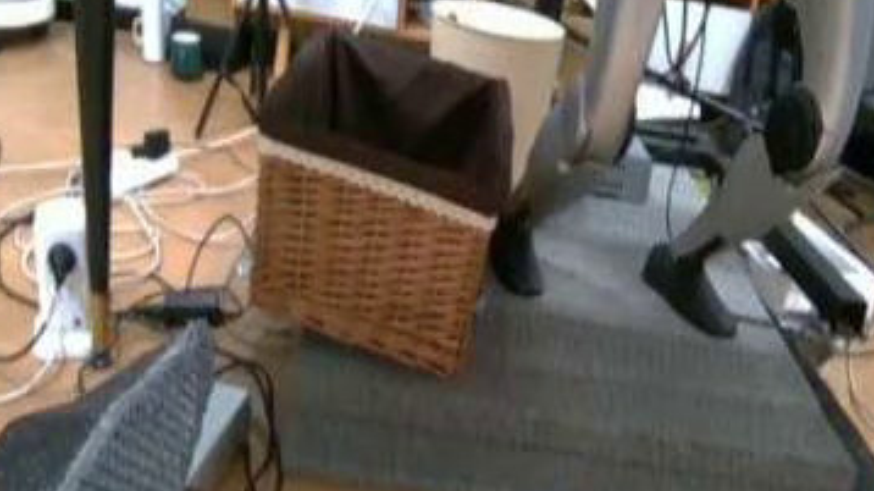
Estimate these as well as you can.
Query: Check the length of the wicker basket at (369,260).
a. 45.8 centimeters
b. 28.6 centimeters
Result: b
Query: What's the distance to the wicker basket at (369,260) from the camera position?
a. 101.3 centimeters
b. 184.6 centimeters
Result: a
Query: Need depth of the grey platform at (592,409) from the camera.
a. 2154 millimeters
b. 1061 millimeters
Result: b
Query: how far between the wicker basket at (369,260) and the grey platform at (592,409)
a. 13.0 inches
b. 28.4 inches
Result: a
